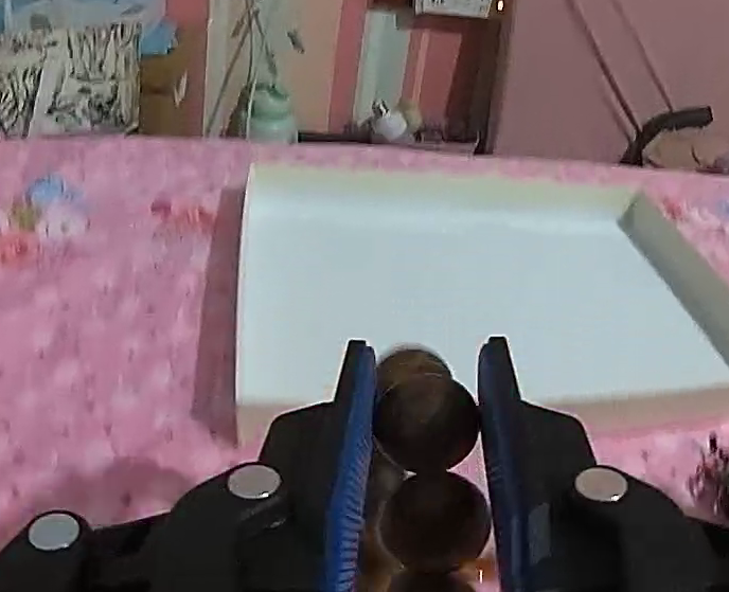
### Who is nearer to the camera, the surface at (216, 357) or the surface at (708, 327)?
The surface at (216, 357).

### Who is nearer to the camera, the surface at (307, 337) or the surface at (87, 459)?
The surface at (87, 459).

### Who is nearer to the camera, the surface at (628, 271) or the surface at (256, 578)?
The surface at (256, 578).

